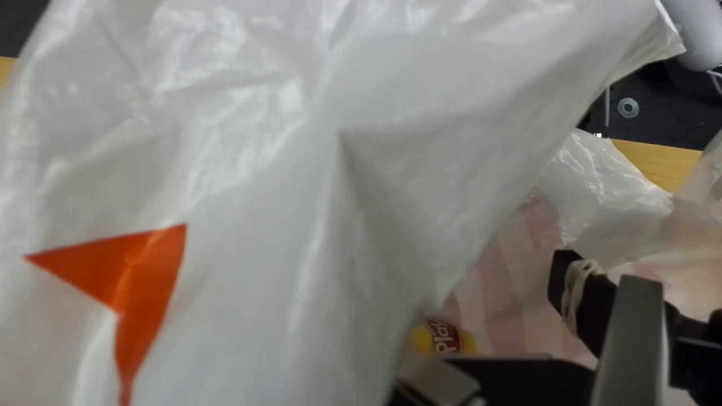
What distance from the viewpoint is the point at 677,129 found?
0.37 meters

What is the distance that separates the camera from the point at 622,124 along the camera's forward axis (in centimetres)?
36.5

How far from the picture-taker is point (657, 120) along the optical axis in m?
0.37

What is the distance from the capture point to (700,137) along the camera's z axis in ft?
1.20

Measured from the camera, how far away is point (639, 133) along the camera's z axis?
36.5cm

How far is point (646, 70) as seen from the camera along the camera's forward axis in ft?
1.24

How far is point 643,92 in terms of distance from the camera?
0.37 meters

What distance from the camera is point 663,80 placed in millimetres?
376

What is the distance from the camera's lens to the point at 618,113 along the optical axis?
1.202ft
